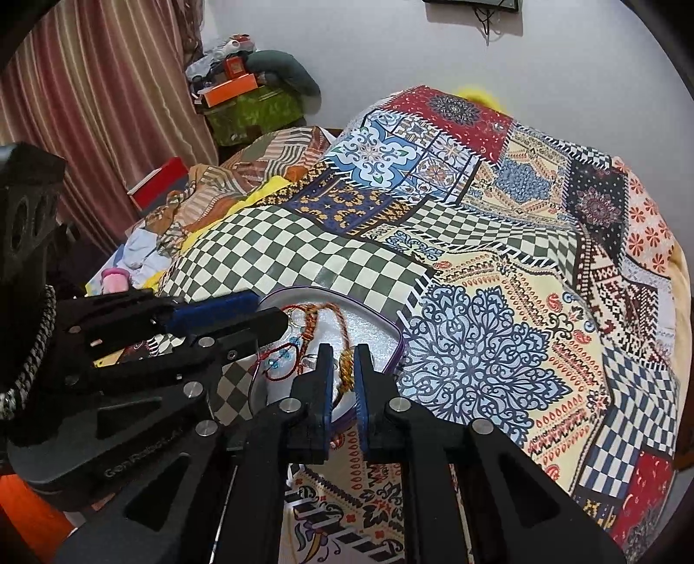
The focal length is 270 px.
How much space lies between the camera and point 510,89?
720 millimetres

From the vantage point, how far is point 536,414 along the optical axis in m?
0.11

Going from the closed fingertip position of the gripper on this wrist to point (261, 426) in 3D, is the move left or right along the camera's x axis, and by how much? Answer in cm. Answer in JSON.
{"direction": "left", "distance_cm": 2.3}

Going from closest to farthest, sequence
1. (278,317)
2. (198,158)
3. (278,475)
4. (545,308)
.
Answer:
1. (278,475)
2. (278,317)
3. (545,308)
4. (198,158)

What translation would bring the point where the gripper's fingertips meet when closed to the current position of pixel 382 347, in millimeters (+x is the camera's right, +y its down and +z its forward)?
(25, -1, 23)

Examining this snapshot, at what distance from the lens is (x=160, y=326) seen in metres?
0.11

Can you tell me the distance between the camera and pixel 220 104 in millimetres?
1098

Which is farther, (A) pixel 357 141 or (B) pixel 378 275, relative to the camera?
(A) pixel 357 141

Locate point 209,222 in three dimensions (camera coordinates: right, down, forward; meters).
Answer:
(-0.347, -0.175, 0.654)

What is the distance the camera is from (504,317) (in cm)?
17.0

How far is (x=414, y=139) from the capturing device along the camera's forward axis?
0.38 meters

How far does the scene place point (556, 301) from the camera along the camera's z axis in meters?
0.16

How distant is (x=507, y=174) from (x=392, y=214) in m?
0.27

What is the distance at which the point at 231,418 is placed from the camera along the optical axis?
0.17m

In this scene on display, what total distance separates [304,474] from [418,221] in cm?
26.7

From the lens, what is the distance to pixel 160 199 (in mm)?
884

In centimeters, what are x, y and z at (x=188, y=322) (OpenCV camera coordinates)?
(-7.7, 1.8, 12.2)

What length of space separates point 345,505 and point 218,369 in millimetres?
95

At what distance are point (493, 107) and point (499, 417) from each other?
1.28 m

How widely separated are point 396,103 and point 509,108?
0.84m

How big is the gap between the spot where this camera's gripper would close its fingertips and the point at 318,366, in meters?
0.03

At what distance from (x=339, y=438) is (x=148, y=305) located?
5.37 inches

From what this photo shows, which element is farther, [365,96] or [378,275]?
[365,96]

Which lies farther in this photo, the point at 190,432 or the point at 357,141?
the point at 357,141

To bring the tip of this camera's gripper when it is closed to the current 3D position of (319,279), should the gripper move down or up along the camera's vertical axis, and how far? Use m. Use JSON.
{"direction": "up", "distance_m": 0.042}

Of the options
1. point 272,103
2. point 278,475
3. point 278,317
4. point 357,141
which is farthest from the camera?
point 272,103

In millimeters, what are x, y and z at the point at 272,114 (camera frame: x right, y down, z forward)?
(-366, -964, 1244)
